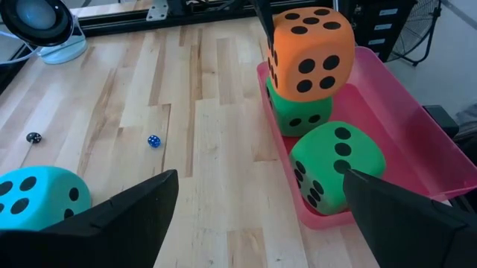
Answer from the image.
Is the green die seen at column 335, row 149 more than 26 centimeters distant from the gripper fingertips along a straight line? Return JSON. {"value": false}
For lining up with the pink tray seen at column 429, row 168, which lateral direction is correct for the gripper? Return JSON. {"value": "right"}
